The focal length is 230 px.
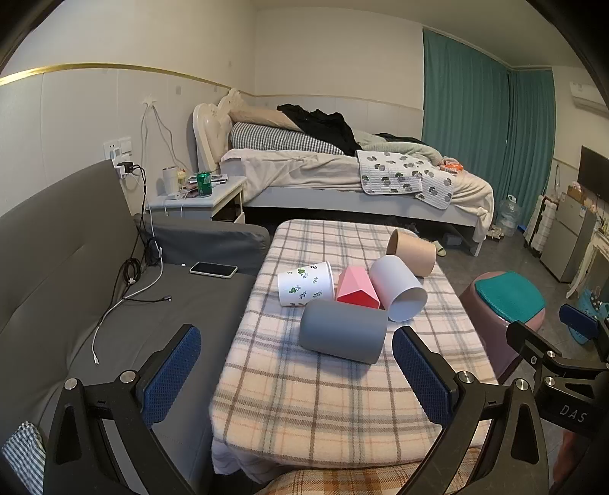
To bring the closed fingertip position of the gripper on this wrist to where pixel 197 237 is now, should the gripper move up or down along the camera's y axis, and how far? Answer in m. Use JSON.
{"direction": "up", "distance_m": 0.118}

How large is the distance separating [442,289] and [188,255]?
799 millimetres

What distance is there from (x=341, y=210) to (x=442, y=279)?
111.7cm

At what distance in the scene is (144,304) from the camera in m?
0.621

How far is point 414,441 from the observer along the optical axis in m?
0.174

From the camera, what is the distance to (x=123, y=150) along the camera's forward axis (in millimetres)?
713

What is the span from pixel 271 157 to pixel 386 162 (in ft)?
2.391

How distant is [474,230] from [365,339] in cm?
171.7

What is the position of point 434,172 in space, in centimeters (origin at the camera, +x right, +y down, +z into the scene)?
(91.4, -58.2, 126.4)

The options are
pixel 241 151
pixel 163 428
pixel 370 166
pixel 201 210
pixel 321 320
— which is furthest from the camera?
pixel 241 151

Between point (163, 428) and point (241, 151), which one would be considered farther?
point (241, 151)

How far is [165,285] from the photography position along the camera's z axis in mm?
704

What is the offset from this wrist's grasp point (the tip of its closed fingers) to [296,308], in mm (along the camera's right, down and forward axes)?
(2, 41, 239)

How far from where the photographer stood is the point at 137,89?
67.0 cm

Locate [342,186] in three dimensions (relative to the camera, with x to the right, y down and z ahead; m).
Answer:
(0.288, -0.456, 1.358)

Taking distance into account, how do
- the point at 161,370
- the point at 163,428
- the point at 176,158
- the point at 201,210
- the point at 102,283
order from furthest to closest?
the point at 176,158
the point at 201,210
the point at 102,283
the point at 163,428
the point at 161,370

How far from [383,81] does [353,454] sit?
10.331 feet

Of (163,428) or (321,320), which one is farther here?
(163,428)

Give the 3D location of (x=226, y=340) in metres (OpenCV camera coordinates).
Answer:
(-0.171, 0.198, 0.545)

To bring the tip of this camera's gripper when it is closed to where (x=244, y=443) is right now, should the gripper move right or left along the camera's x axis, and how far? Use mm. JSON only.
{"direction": "left", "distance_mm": 53}

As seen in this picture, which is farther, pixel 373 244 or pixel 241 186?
pixel 241 186

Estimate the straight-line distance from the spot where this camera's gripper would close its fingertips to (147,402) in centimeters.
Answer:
9.0

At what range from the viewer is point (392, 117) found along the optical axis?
2.258 m

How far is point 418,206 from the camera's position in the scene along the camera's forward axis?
135.2 centimetres

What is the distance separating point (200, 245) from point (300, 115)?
127.3cm

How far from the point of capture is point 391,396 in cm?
23.3

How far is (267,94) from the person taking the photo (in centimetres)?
228.0
